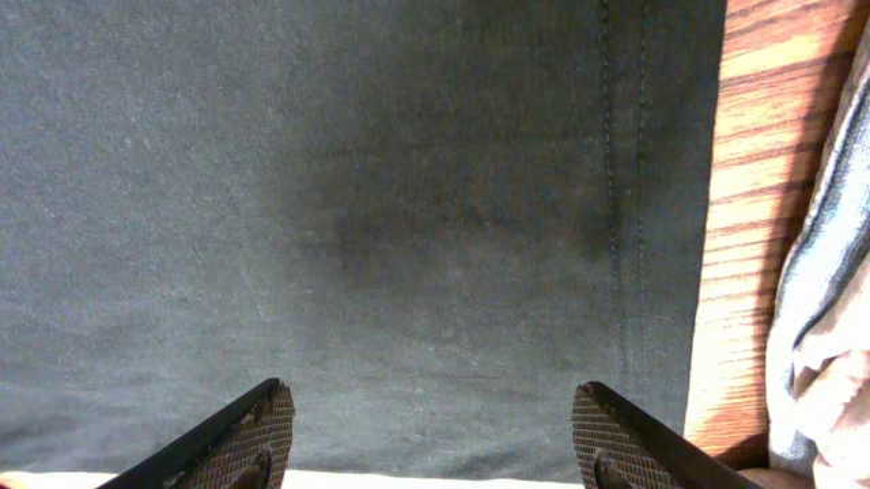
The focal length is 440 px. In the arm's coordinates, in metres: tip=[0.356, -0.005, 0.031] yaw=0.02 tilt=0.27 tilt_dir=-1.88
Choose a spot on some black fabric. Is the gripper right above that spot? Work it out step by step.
Black fabric: at (355, 197)
Going straight down, the gripper lands at: (443, 280)
Error right in the image ≈ -0.022 m
Error up in the image ≈ 0.026 m
Image right, in the arm's axes = (cos(yaw), sin(yaw)) = (cos(0.02), sin(0.02)) = (1.000, 0.020)
Image up, in the arm's axes = (-sin(yaw), cos(yaw)) = (-0.020, 1.000)
Move = error right * image right + error up * image up = -0.022 * (1.000, 0.020) + 0.026 * (-0.020, 1.000) = (-0.023, 0.026) m
Target = tip + move = (0.356, -0.005) + (-0.023, 0.026) = (0.333, 0.021) m
Length of the move = sqrt((-0.023)^2 + 0.026^2) = 0.035 m
Lined up (within 0.02 m)? 0.035 >= 0.02, so no
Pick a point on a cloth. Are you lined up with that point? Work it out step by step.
Cloth: at (829, 250)
Going straight down, the gripper lands at: (443, 280)
Error right in the image ≈ 0.079 m
Error up in the image ≈ 0.030 m
Image right, in the arm's axes = (cos(yaw), sin(yaw)) = (cos(0.02), sin(0.02)) = (1.000, 0.020)
Image up, in the arm's axes = (-sin(yaw), cos(yaw)) = (-0.020, 1.000)
Move = error right * image right + error up * image up = 0.079 * (1.000, 0.020) + 0.030 * (-0.020, 1.000) = (0.078, 0.032) m
Target = tip + move = (0.356, -0.005) + (0.078, 0.032) = (0.434, 0.027) m
Length of the move = sqrt(0.078^2 + 0.032^2) = 0.084 m
Lined up (within 0.02 m)? 0.084 >= 0.02, so no
